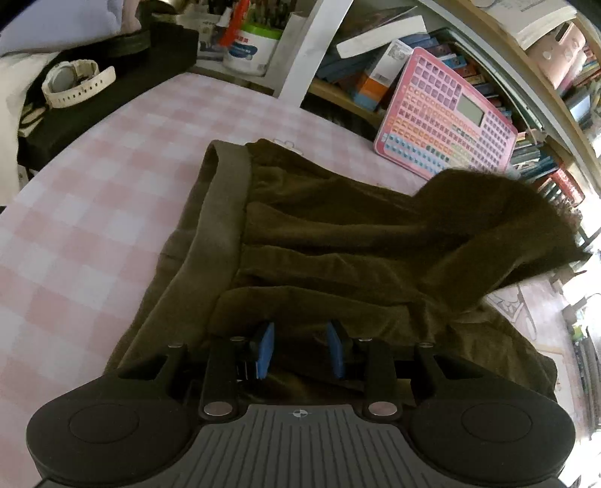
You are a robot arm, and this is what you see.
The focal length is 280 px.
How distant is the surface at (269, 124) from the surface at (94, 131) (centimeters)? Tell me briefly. Looks like 22.0 cm.
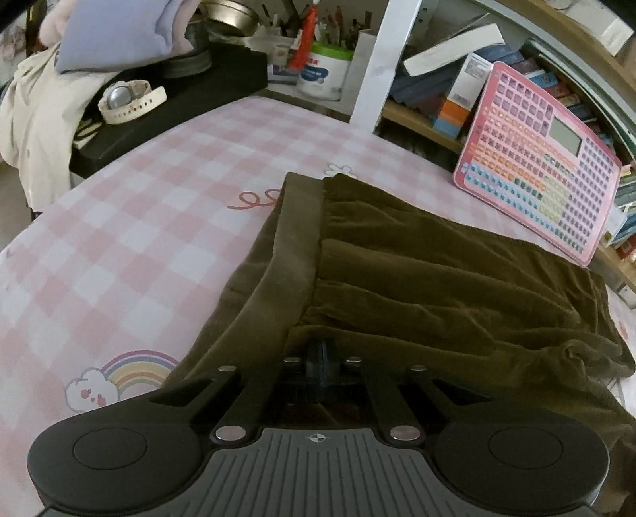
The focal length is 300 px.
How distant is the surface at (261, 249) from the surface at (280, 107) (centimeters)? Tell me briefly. Looks like 31.7 cm.
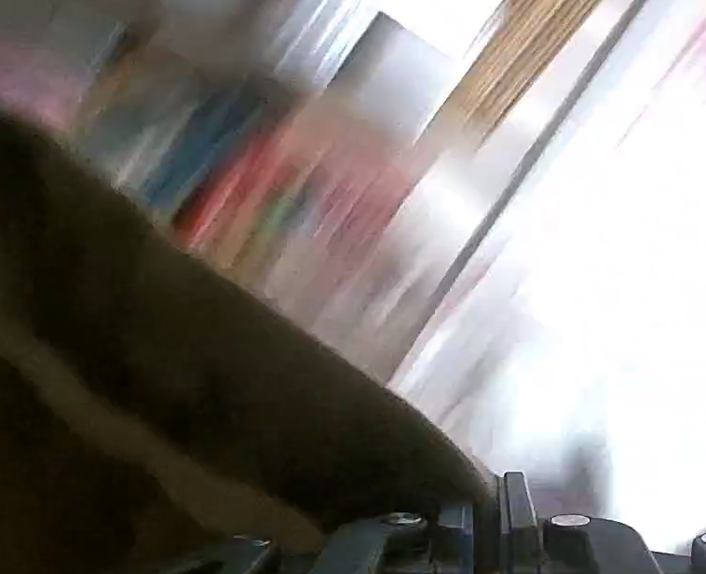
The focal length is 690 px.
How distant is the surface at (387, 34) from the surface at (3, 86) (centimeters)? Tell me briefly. Looks like 35.5 cm.
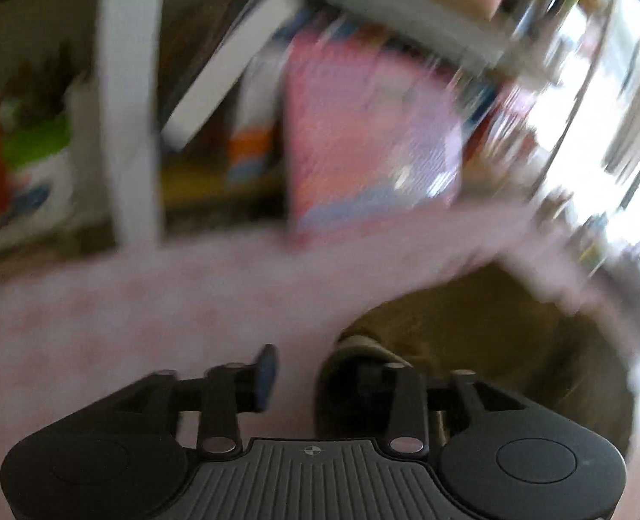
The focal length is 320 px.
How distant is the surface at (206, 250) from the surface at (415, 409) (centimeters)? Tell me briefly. Looks like 25.1 cm.
